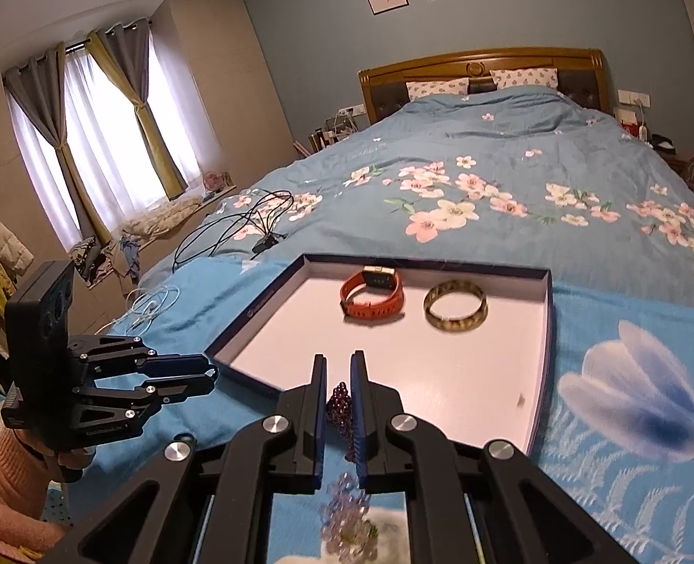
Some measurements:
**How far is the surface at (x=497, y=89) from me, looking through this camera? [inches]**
60.6 inches

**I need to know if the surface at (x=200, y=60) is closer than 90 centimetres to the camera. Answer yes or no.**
no

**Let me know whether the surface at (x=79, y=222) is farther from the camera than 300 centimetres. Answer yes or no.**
no

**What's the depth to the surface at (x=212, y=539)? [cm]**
3.9 centimetres

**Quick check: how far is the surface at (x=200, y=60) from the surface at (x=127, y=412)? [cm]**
280.1 centimetres

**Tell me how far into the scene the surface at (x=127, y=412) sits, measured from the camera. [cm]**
15.4 centimetres

